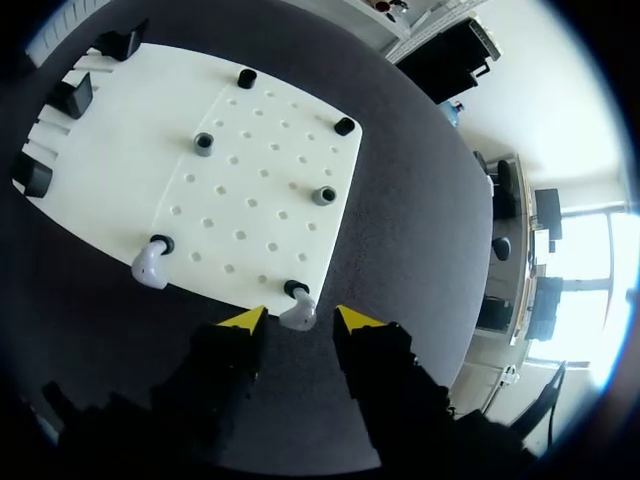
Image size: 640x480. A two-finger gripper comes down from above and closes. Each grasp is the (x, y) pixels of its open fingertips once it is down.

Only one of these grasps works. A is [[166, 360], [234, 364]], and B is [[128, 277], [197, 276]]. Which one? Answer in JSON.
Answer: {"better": "B", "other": "misses"}

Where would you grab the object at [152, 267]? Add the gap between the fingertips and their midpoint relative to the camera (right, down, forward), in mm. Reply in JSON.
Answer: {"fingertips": [[129, 256], [191, 257]], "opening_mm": 37, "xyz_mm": [-76, 13, 90]}

